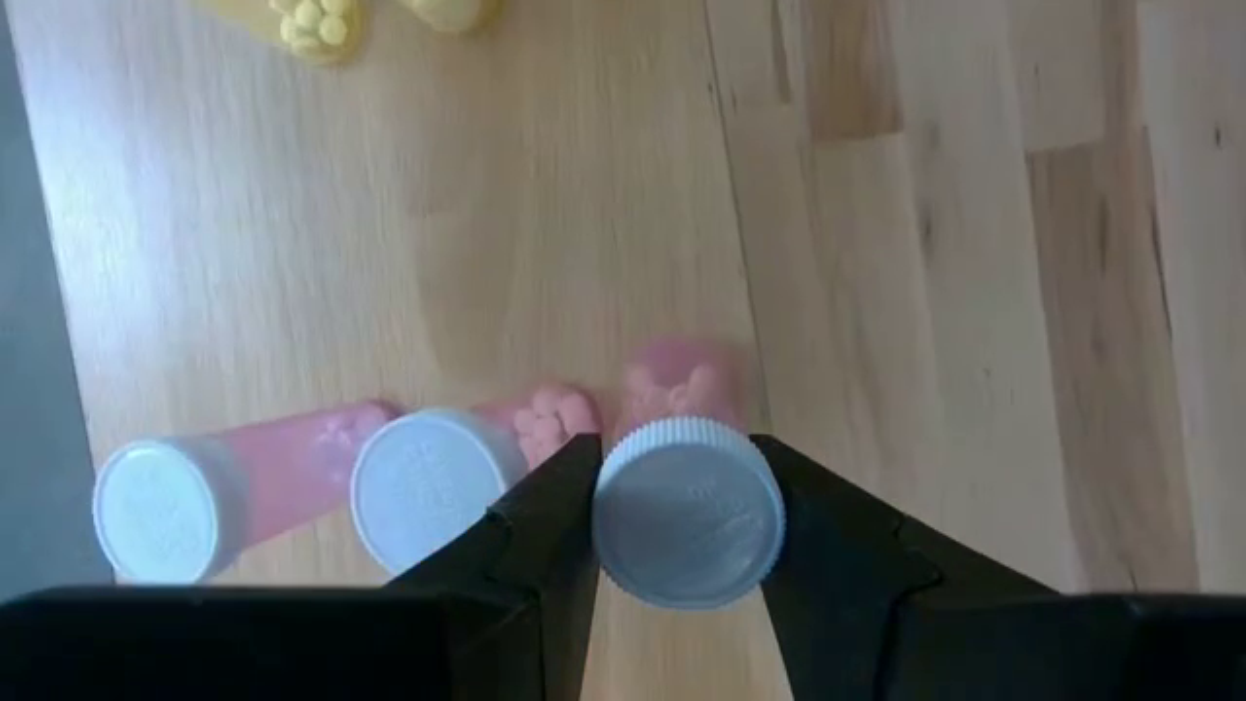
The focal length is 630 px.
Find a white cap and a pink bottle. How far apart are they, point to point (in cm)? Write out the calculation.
White cap: at (686, 499), depth ~ 8.3 cm
Pink bottle: at (209, 493), depth ~ 10.3 cm
Offset across the image ~ 7.7 cm
Depth offset = 10.3 - 8.3 = 2.0 cm
Total distance = sqrt(offset across the image**2 + depth offset**2) = sqrt(7.7**2 + 2.0**2) = 8.0 cm
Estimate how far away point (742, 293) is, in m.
0.139
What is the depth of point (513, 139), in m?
0.149
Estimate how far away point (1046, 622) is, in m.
0.042
